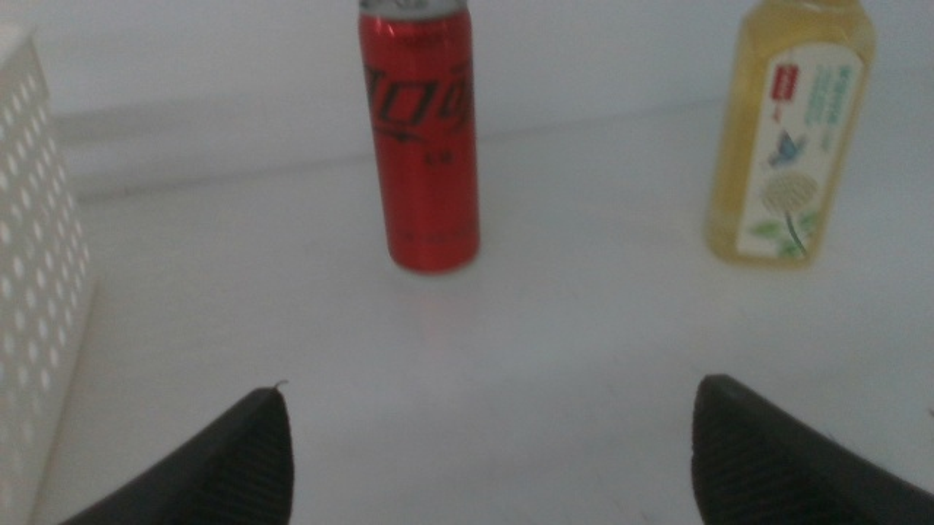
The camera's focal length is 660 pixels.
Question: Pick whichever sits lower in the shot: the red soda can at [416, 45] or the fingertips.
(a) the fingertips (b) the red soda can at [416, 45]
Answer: a

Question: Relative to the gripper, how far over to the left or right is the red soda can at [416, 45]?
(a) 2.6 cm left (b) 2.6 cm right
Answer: a

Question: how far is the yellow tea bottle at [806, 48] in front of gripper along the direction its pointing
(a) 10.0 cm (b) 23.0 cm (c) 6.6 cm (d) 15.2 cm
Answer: b

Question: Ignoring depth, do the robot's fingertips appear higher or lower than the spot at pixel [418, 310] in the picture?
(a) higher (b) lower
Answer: b

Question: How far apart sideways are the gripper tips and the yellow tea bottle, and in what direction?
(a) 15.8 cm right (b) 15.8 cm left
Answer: a

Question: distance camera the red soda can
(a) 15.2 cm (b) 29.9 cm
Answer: b

